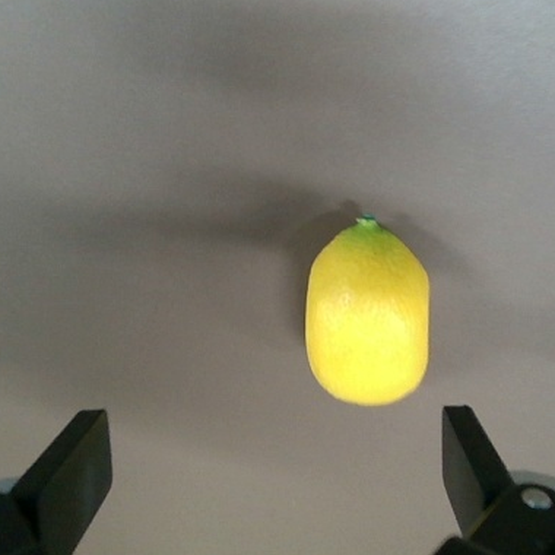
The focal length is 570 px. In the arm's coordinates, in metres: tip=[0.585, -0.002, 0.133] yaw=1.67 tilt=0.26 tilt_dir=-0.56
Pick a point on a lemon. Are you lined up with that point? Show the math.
Lemon: pixel (367, 282)
Where the gripper would land: (319, 283)
Error right in the picture ≈ 0.021 m
Error up in the picture ≈ 0.004 m
Picture right, in the arm's axes = (cos(yaw), sin(yaw)) = (cos(1.67), sin(1.67)) = (-0.099, 0.995)
Picture up, in the arm's axes = (-sin(yaw), cos(yaw)) = (-0.995, -0.099)
Move = error right * picture right + error up * picture up = 0.021 * (-0.099, 0.995) + 0.004 * (-0.995, -0.099) = (-0.006, 0.020) m
New position = tip + move = (0.585, -0.002) + (-0.006, 0.020) = (0.579, 0.018) m
Length of the move = sqrt((-0.006)^2 + 0.020^2) = 0.021 m
Lined up (within 0.02 m)? 0.021 >= 0.02, so no
